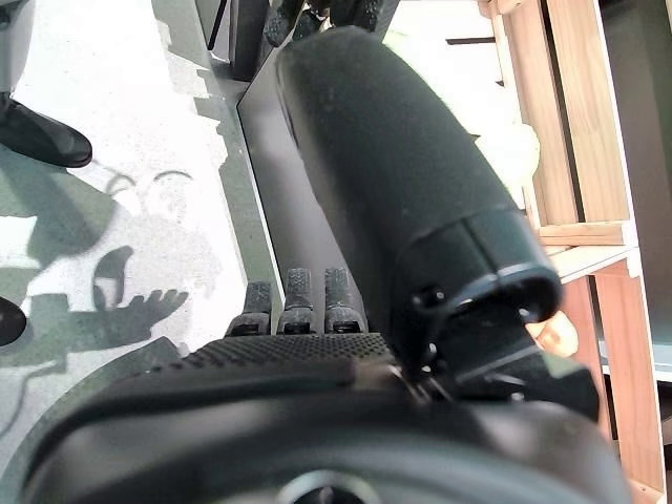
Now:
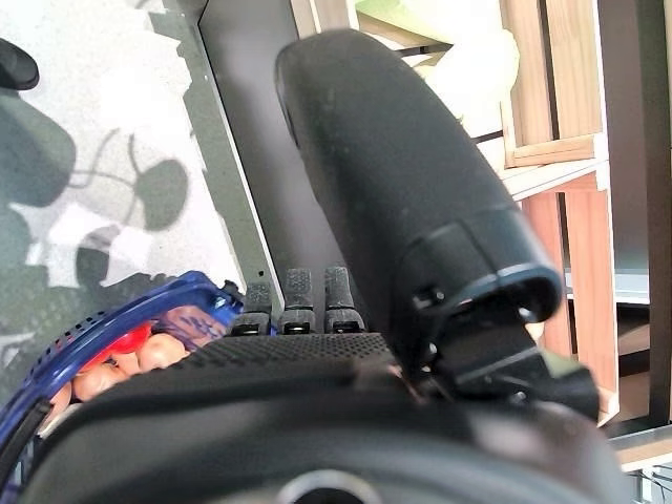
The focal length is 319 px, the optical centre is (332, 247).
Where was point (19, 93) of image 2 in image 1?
[70, 171]
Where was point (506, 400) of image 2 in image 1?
on the gripper
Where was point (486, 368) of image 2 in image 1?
on the gripper
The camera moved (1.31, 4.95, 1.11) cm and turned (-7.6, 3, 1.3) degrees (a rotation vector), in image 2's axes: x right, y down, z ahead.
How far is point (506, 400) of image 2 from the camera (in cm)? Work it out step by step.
Match in image 1: it moves with the camera, so can't triangulate
Depth by eye ≈ 6.0 cm
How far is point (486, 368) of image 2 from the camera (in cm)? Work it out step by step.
Match in image 1: it moves with the camera, so can't triangulate
Depth by eye ≈ 5.8 cm
